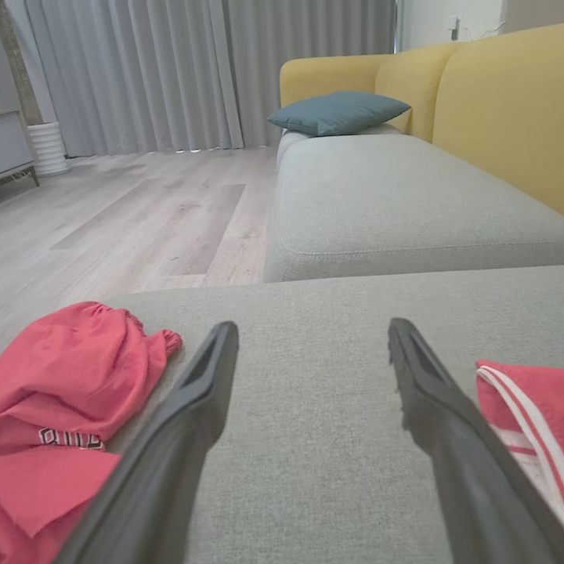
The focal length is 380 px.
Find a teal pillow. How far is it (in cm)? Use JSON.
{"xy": [344, 112], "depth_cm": 159.6}
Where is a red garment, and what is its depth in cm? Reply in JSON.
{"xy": [16, 447], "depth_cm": 22.3}
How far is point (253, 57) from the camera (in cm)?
327.2
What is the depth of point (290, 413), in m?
0.270
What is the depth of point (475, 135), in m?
1.139
